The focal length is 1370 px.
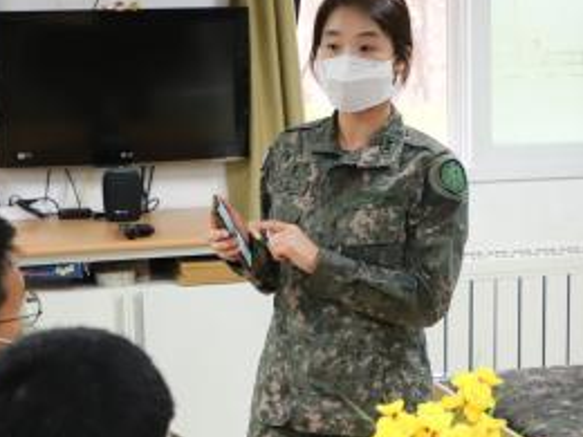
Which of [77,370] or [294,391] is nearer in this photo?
[77,370]

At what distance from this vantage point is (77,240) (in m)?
4.42

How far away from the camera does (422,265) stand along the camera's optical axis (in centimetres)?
265

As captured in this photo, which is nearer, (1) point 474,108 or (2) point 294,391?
(2) point 294,391

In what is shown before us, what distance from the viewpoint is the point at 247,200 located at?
5044 millimetres

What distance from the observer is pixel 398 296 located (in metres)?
2.61

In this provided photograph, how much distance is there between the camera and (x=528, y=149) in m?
5.35

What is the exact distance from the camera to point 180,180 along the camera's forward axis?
507cm

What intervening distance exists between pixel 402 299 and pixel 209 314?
77.6 inches

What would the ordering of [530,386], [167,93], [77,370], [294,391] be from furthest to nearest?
[167,93] → [530,386] → [294,391] → [77,370]

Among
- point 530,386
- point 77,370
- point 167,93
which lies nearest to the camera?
point 77,370

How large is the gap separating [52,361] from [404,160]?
146cm

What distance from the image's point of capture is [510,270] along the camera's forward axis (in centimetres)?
499

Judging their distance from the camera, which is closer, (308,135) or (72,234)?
(308,135)

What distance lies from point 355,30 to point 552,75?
9.16ft

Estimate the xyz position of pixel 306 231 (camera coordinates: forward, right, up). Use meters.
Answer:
(2.76, 0.03, -0.03)

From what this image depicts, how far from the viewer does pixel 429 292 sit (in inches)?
103

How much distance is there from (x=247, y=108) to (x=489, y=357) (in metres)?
1.29

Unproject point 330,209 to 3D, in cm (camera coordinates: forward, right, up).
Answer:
(273, 8, 2)

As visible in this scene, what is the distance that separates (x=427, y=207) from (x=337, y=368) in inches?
14.4

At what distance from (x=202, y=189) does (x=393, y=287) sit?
256cm

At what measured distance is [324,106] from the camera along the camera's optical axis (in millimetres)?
5320

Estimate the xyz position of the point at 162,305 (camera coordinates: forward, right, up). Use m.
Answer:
(4.49, -0.42, -0.29)
